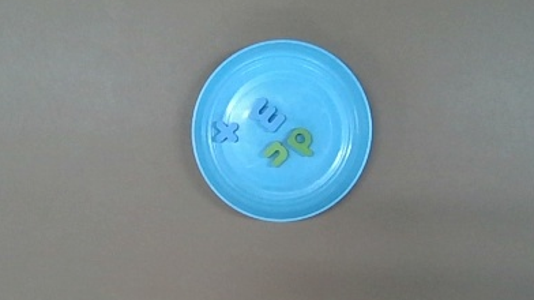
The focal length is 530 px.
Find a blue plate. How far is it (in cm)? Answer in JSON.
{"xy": [281, 119], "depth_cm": 60.1}
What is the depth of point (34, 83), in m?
0.61
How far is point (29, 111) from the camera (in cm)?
61.5
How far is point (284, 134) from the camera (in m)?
0.60
